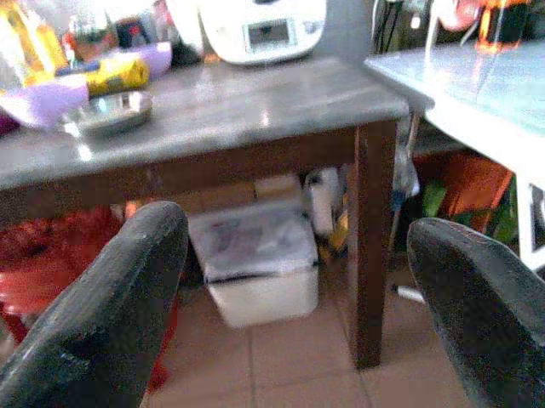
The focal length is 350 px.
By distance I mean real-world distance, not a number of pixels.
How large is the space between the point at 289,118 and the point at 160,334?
43.0 centimetres

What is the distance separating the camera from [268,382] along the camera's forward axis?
2.968ft

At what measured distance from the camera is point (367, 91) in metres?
0.537

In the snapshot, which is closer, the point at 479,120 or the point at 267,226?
the point at 479,120

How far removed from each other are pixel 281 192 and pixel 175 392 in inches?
25.14

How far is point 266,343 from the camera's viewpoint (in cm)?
99.3

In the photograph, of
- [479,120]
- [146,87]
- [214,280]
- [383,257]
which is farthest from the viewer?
[214,280]

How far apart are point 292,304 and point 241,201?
1.153ft

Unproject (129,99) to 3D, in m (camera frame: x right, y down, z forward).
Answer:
(-0.258, -0.182, 0.610)

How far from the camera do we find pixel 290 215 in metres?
1.048

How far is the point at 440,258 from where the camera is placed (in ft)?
0.280

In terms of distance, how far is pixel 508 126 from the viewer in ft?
1.231

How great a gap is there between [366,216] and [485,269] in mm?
550

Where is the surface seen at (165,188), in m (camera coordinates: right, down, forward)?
(-0.167, -0.022, 0.524)

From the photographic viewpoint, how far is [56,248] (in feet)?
2.498

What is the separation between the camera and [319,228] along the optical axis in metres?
1.043

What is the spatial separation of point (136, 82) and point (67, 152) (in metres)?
0.312

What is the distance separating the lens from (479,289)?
0.070m

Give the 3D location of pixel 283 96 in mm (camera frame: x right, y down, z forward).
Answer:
(12, -177, 576)

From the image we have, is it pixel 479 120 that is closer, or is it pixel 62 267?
pixel 479 120

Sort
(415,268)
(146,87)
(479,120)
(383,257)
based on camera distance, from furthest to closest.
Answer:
(146,87) > (383,257) > (479,120) > (415,268)

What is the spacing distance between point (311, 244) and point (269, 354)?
33.3 centimetres

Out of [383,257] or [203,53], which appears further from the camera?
[203,53]
